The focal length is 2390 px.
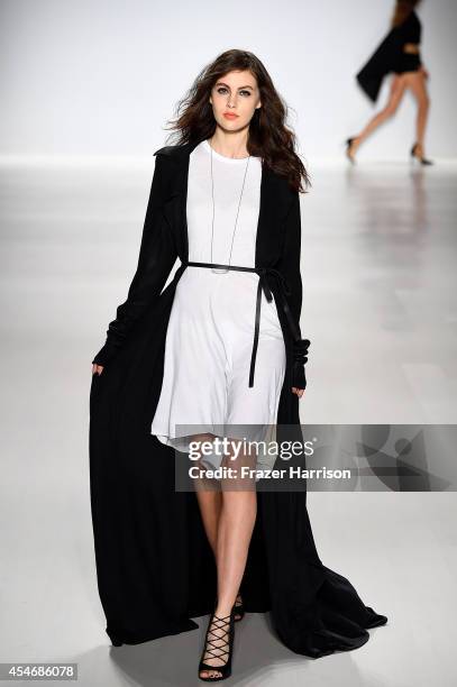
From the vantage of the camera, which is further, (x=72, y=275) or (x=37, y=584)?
(x=72, y=275)

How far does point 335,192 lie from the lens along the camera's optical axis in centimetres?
2167

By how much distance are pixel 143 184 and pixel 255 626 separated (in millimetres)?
17495

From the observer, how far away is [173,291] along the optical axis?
534 centimetres

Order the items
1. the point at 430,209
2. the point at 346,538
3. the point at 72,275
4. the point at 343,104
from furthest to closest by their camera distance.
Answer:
the point at 343,104 > the point at 430,209 > the point at 72,275 > the point at 346,538

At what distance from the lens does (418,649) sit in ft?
17.9

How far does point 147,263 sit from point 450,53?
24.8 m

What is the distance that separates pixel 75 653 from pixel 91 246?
10.5 meters

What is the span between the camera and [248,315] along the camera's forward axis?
17.0 feet

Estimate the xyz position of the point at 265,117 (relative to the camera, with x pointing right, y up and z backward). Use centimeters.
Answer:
(8, 51, -536)

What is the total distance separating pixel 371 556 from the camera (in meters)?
6.45

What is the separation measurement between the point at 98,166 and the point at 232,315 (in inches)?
878

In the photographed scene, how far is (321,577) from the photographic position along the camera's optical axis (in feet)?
18.3

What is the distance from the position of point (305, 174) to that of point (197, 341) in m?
0.54

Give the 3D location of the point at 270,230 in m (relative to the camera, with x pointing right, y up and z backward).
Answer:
(0.09, 0.25, -5.29)

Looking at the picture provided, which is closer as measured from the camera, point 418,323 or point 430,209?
point 418,323

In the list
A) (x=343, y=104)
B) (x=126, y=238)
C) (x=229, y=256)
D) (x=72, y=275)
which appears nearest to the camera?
(x=229, y=256)

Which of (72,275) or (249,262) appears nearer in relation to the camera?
(249,262)

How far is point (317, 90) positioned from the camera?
29953 mm

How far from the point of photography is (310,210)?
63.0ft

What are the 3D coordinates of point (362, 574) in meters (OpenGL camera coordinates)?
(0.35, -0.60, -6.23)

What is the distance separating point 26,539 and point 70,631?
0.98 metres

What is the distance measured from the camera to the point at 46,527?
6750mm
